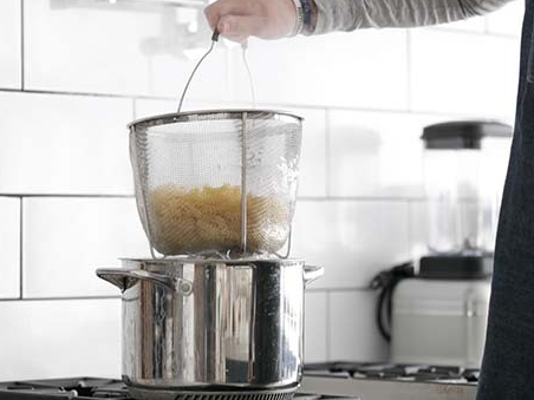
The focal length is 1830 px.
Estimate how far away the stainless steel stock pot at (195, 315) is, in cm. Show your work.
Edge pixels: (96, 274), (322, 274)
Actual size ~ 26.4 cm
Size in the image = 322 - 96 = 226 px
Distance = focal length * actual size / size in the image = 1830 * 26.4 / 226 = 213.8 cm
